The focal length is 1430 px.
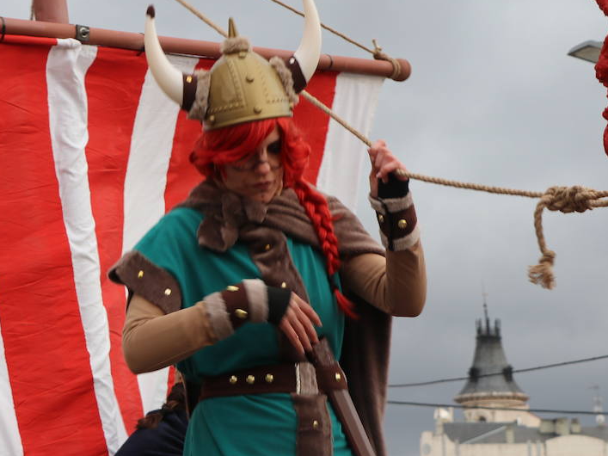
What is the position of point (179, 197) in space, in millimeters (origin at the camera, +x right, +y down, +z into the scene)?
(-589, -144, 6726)

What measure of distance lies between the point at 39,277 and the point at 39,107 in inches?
32.4

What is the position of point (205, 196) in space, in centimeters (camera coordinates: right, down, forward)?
(-24, -7, 339)

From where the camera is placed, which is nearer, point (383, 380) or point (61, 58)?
point (383, 380)

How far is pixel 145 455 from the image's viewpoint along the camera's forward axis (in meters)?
4.88

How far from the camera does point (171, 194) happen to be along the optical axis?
22.0ft

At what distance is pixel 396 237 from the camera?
3163 mm

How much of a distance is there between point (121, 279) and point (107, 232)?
3153mm

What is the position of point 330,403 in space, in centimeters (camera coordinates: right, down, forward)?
(6, 41, 333)

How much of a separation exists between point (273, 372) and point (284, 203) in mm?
409

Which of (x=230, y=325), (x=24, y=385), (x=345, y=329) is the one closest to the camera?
(x=230, y=325)

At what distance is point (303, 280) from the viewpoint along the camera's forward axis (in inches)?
131

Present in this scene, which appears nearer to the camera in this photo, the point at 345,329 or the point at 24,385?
the point at 345,329

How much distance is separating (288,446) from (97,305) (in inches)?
122

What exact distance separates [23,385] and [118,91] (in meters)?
1.52

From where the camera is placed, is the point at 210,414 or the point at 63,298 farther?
the point at 63,298

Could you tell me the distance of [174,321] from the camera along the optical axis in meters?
3.04

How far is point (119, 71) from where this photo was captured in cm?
672

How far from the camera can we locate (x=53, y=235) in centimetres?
625

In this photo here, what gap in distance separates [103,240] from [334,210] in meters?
3.03

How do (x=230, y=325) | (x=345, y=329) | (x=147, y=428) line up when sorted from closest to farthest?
(x=230, y=325), (x=345, y=329), (x=147, y=428)

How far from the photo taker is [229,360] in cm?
326

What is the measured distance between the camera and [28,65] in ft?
21.3
